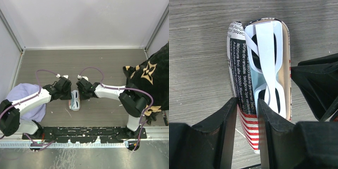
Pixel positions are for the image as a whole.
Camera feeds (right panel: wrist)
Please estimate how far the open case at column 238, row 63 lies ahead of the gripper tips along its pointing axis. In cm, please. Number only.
2.2
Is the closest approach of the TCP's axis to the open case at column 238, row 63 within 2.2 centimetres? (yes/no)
no
